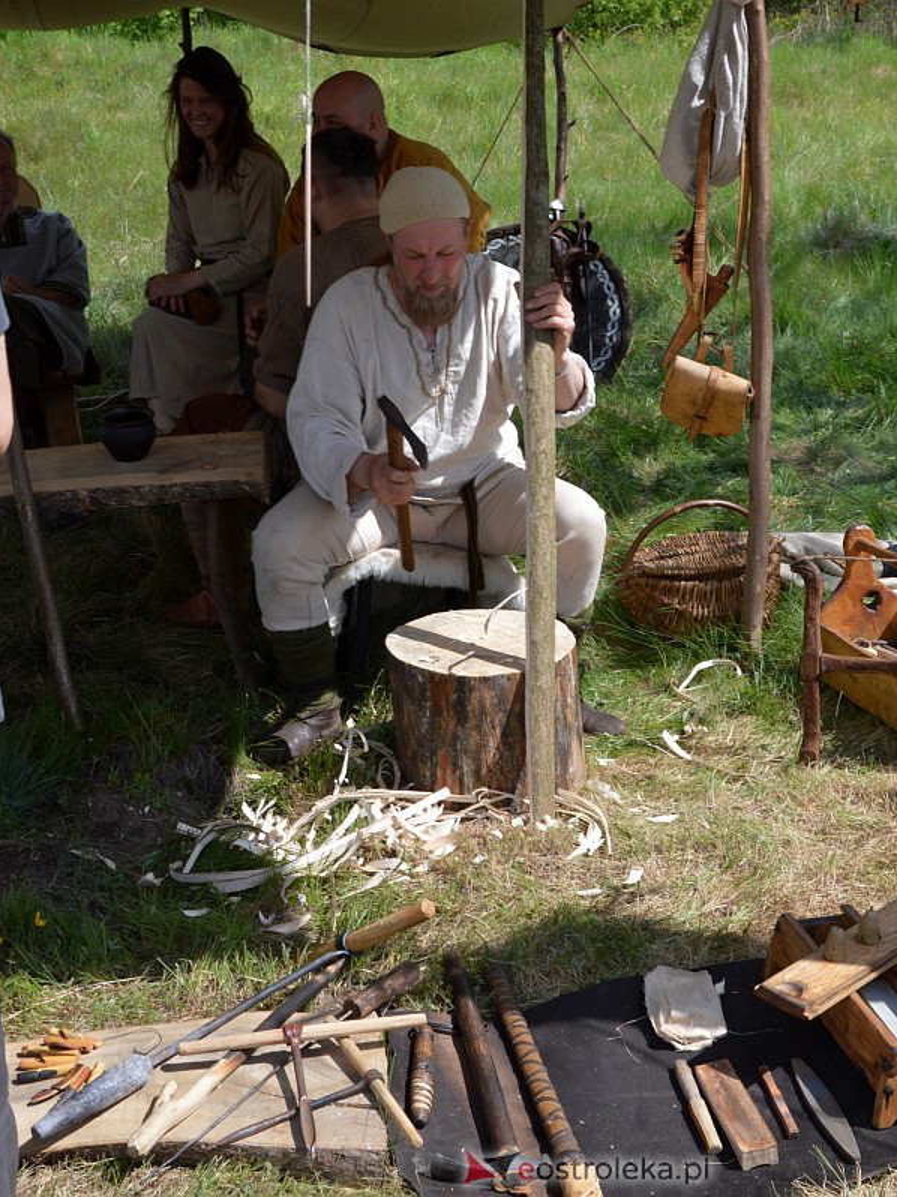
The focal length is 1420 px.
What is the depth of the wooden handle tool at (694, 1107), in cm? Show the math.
Edges: (677, 1060), (716, 1155)
True span across the view ≈ 18.8 cm
Span in the image = √((716 − 677)² + (1155 − 1060)²) = 103 px
Depth = focal length × true span ÷ span in the image = 1420 × 18.8 ÷ 103 = 259.2 cm
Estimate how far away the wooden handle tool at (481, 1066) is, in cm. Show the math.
Edges: (446, 952), (503, 1157)
True span across the view ≈ 39.8 cm
Span in the image = √((503 − 446)² + (1157 − 952)²) = 213 px
Depth = focal length × true span ÷ span in the image = 1420 × 39.8 ÷ 213 = 265.3 cm
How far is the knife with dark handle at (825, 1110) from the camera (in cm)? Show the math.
Edges: (792, 1058), (859, 1162)
True span across the view ≈ 22.4 cm
Span in the image = √((859 − 792)² + (1162 − 1058)²) = 124 px
Depth = focal length × true span ÷ span in the image = 1420 × 22.4 ÷ 124 = 256.5 cm
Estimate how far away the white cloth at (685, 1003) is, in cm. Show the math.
Edges: (685, 969), (685, 1051)
True span across the view ≈ 16.3 cm
Span in the image = 1051 − 969 = 82 px
Depth = focal length × true span ÷ span in the image = 1420 × 16.3 ÷ 82 = 282.3 cm
